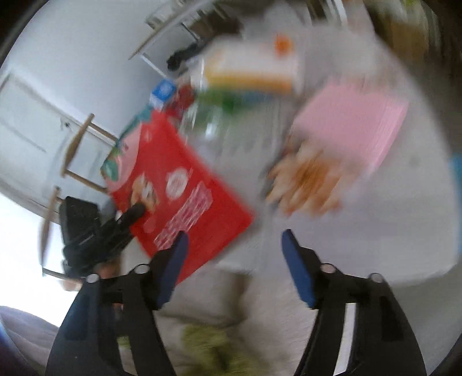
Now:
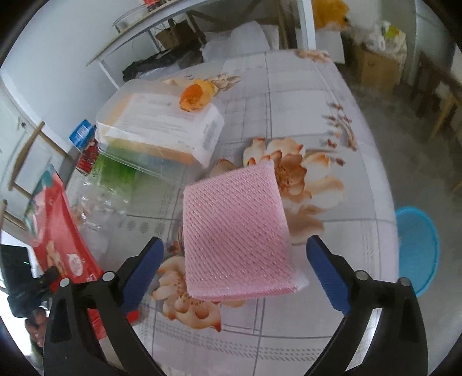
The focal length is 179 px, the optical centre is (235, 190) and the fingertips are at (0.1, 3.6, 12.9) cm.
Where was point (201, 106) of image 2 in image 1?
[289, 52]
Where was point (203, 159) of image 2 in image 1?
[298, 88]
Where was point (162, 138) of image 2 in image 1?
[265, 70]
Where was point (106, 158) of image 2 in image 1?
[207, 97]
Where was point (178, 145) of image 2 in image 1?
[280, 75]
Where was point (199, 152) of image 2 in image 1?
[295, 82]
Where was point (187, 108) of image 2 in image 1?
[280, 51]
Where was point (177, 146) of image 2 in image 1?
[279, 75]
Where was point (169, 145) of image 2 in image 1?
[273, 74]
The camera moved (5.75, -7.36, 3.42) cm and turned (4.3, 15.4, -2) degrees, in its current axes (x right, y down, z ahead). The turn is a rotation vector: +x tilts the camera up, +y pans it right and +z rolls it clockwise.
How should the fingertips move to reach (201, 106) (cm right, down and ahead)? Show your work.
Same point in image 1: (289, 52)
Lens distortion: too large to triangulate
Depth by eye: about 15.9 cm
Right of the camera: about -3.3 cm
Down from the camera: about -8.2 cm
Offset = (right, down, depth) - fingertips = (-3.3, -8.2, 15.9) - (0.1, 3.6, 12.9) = (-3.4, -11.8, 3.0) cm
Would the fingertips close on that exact spot? no
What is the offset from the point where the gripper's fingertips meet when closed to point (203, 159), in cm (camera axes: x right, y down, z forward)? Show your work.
Same point in image 1: (298, 88)
Lens distortion: too large to triangulate
Depth by eye: about 17.2 cm
Right of the camera = (x - centre x) * depth / focal length = (203 - 235) * 17.2 / 179 = -3.1 cm
Down from the camera = (y - centre y) * depth / focal length = (159 - 190) * 17.2 / 179 = -3.0 cm
Offset = (right, down, depth) - fingertips = (-3.1, -3.0, 17.2) - (0.1, 3.6, 12.9) = (-3.2, -6.6, 4.3) cm
Would the fingertips close on that exact spot? no
